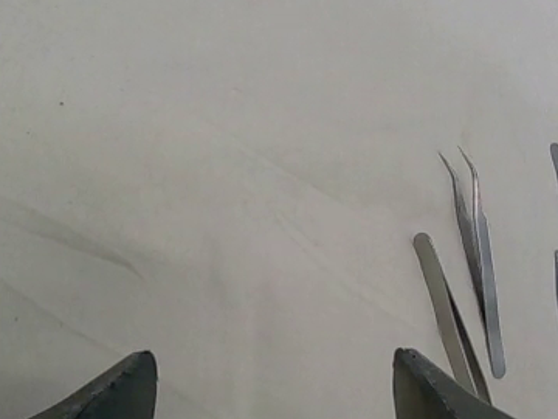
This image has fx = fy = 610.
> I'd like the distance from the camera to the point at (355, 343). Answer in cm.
24.8cm
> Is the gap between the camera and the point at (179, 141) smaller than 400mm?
yes
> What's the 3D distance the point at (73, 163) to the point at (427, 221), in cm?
16.5cm
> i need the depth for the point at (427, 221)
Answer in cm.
28.9cm
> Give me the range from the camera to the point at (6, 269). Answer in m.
0.181m
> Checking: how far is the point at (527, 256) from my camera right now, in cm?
32.9cm
